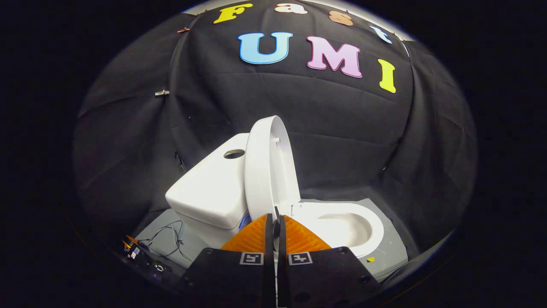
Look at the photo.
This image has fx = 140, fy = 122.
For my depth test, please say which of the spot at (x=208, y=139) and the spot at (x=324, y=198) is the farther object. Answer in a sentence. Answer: My answer is the spot at (x=324, y=198).
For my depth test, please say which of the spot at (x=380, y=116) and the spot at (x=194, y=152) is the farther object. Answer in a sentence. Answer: My answer is the spot at (x=194, y=152).
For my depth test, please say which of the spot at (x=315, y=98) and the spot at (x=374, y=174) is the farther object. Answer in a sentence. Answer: My answer is the spot at (x=374, y=174).
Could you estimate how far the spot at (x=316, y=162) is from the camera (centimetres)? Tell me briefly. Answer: Estimated at 96.4 cm.
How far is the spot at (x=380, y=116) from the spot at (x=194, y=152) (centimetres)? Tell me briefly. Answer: Just about 143.3 cm.
